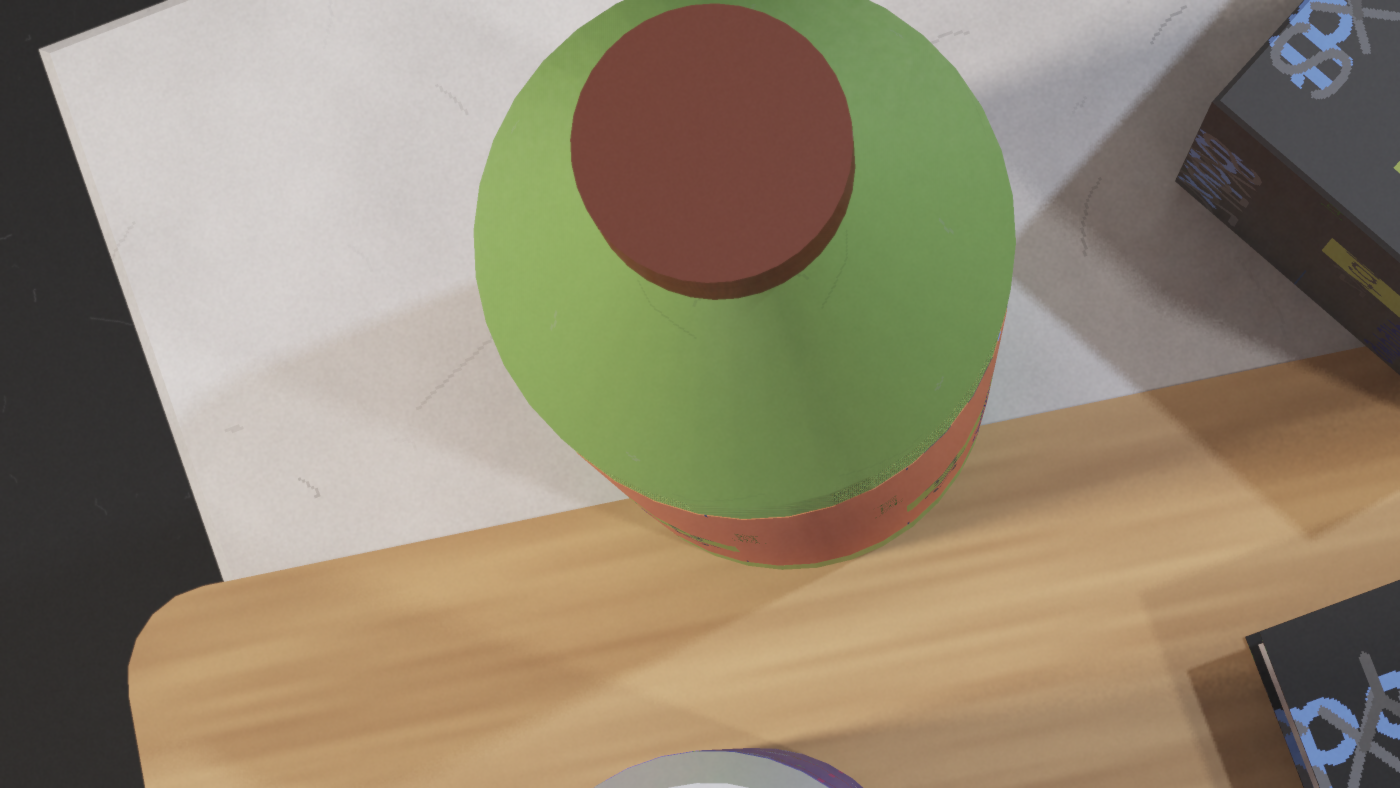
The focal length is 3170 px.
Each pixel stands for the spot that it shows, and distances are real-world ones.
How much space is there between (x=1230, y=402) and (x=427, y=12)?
154 millimetres

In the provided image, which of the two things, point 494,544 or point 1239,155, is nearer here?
point 1239,155

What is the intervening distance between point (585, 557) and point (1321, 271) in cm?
13.2

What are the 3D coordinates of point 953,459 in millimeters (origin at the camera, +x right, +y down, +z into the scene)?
(38, 10, 480)

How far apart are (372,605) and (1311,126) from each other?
0.18m

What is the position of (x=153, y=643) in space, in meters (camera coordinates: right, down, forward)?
(-0.094, 0.043, 0.543)

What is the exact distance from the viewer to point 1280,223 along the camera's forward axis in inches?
19.89

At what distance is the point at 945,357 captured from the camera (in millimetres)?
386

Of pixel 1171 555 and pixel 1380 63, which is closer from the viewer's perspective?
pixel 1380 63

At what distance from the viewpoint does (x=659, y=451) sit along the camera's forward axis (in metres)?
0.39

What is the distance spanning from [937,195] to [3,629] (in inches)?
42.16

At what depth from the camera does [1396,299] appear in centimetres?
48.9

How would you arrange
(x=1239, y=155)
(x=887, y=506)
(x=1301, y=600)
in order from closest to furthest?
(x=887, y=506) < (x=1239, y=155) < (x=1301, y=600)

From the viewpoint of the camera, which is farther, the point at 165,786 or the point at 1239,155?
the point at 165,786

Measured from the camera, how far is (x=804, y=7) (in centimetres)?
38.7

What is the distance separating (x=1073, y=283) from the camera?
0.54m

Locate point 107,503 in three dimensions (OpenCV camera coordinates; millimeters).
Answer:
(-260, 48, 1390)

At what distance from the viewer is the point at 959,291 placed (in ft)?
1.26

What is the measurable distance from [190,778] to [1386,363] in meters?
0.21

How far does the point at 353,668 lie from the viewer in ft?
1.77

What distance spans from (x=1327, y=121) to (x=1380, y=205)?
15mm

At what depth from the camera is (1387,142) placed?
469 mm

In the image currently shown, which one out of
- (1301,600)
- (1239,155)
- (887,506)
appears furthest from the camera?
(1301,600)
